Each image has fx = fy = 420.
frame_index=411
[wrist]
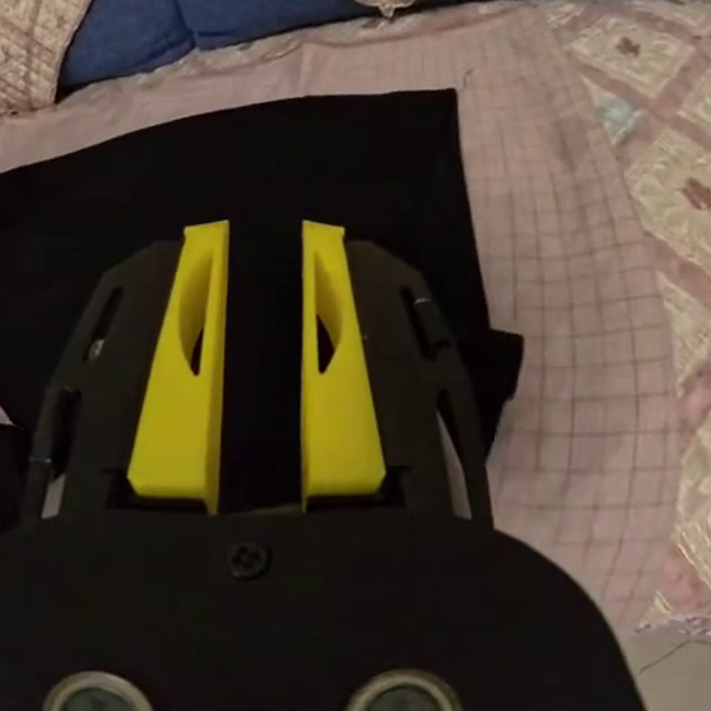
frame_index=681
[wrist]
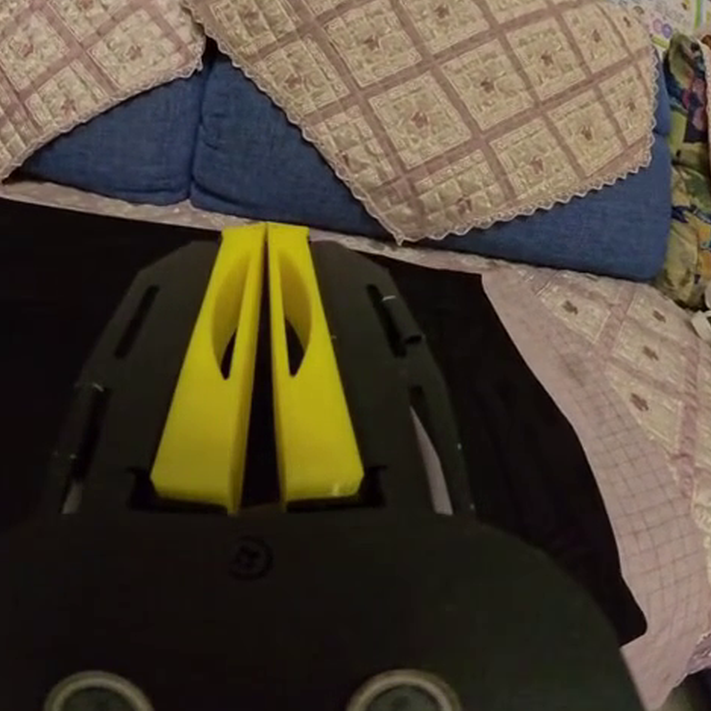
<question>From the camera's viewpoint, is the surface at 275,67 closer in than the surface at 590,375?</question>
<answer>No</answer>
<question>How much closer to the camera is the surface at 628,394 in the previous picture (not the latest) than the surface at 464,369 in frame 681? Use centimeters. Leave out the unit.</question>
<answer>27.7</answer>
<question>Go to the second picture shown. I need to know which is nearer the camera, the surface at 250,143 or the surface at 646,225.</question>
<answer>surface at 250,143</answer>
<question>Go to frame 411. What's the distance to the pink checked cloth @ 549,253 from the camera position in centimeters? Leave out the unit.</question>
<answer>31.6</answer>
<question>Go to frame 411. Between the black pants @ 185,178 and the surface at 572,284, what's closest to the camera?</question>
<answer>surface at 572,284</answer>
